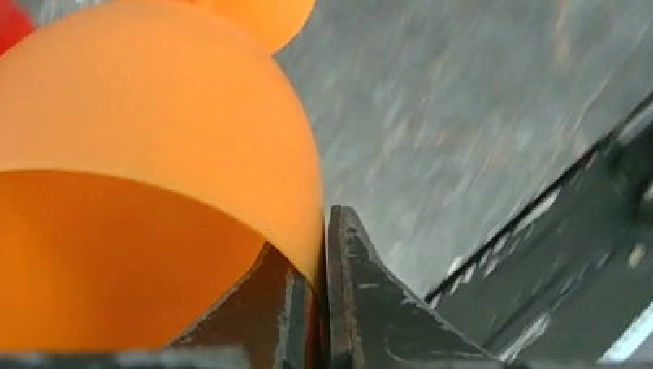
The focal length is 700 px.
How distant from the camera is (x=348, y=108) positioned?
0.486 meters

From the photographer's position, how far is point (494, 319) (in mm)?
498

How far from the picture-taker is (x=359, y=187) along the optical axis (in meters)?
0.482

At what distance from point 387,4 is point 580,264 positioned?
239mm

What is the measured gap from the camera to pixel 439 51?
51.1 centimetres

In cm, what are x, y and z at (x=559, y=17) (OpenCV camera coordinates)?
(18.4, -13.2, 54.3)

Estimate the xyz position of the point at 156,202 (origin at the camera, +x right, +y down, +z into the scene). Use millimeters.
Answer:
(-40, 4, 169)

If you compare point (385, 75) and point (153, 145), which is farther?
point (385, 75)

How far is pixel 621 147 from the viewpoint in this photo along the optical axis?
1.783 feet

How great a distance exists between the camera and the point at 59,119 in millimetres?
101

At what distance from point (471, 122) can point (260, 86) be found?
0.400 metres

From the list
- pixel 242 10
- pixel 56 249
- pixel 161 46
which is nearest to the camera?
pixel 161 46

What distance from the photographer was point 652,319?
0.532m

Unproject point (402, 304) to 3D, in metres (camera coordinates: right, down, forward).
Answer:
(0.010, 0.015, 0.092)

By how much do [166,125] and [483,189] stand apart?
426 mm

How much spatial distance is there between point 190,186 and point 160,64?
0.031m

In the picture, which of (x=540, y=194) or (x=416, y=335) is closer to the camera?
(x=416, y=335)

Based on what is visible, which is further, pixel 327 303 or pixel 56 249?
pixel 56 249

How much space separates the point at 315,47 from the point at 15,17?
19.3cm

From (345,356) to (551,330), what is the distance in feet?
1.533

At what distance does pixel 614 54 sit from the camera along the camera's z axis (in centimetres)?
55.4

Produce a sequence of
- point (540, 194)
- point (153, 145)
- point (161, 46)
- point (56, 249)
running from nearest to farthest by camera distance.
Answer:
point (153, 145)
point (161, 46)
point (56, 249)
point (540, 194)

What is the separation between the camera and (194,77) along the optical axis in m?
0.118
